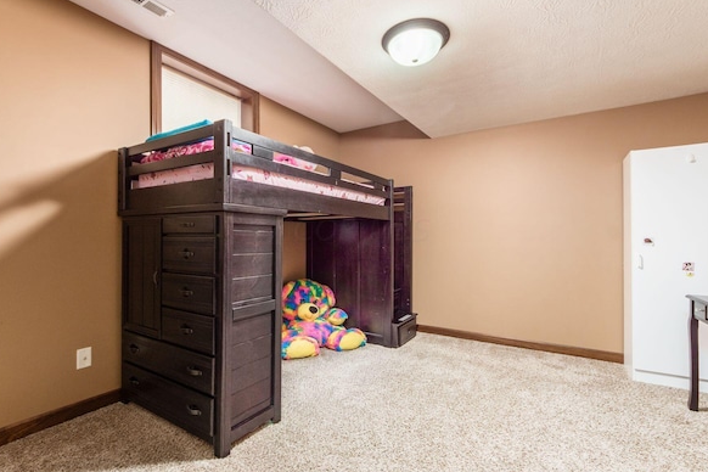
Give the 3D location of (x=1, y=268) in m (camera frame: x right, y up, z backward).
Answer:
(-1.77, -0.16, -1.70)

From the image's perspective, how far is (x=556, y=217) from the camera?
121 inches

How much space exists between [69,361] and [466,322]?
3172 mm

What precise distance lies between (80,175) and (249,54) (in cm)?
137

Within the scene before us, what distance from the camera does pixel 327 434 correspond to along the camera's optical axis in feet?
5.79

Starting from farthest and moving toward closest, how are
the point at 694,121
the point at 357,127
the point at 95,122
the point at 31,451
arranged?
the point at 357,127
the point at 694,121
the point at 95,122
the point at 31,451

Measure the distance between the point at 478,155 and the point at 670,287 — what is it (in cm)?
183

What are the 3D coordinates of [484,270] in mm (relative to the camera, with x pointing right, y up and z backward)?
(1304, -342, -3402)

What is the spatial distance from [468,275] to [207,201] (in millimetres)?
2683

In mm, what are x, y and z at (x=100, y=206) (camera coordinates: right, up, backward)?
(-1552, 185, -2061)

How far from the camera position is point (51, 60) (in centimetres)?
185

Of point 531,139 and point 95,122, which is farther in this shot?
point 531,139

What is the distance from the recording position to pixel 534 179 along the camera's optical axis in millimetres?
3170

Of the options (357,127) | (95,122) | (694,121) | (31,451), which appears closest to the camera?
(31,451)

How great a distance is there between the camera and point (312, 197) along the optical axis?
87.8 inches

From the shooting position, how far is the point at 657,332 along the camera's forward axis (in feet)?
7.83

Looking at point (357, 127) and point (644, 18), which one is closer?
point (644, 18)

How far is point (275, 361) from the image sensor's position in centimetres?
189

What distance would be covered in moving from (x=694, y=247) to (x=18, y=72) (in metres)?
4.14

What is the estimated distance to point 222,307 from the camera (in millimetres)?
1614

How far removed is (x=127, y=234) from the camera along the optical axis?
2.13 m

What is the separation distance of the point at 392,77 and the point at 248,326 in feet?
6.08
